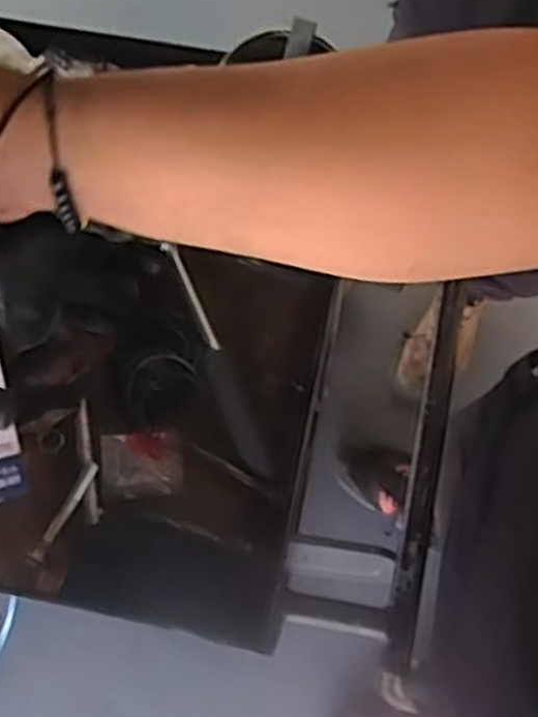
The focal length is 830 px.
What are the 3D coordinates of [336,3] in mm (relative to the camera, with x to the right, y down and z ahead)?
(151, -793, 1879)

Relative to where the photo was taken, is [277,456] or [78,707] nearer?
[277,456]

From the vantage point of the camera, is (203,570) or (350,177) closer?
(350,177)

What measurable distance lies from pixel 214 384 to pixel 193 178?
313 millimetres

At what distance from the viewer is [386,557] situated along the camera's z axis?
46.23 inches

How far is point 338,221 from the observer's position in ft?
1.13

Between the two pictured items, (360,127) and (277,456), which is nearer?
(360,127)

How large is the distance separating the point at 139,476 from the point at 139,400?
57mm

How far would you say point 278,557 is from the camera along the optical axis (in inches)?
23.23

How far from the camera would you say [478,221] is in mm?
357

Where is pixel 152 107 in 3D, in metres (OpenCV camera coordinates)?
(-0.044, -0.095, 0.316)

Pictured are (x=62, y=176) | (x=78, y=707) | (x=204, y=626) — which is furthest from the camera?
(x=78, y=707)

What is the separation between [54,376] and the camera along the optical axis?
0.62 m

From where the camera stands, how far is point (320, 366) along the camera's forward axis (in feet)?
2.15

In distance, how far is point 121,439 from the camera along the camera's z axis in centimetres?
62.1

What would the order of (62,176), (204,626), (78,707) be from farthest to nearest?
1. (78,707)
2. (204,626)
3. (62,176)

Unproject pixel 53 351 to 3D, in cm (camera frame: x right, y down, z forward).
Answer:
(-16.3, -0.5, 62.2)

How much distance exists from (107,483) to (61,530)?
4.7 centimetres

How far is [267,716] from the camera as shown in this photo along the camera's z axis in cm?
132.0

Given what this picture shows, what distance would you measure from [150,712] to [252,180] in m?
1.19

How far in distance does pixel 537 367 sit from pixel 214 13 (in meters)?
1.57

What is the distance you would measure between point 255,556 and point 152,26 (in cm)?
169.1

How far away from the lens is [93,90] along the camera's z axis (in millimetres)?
313
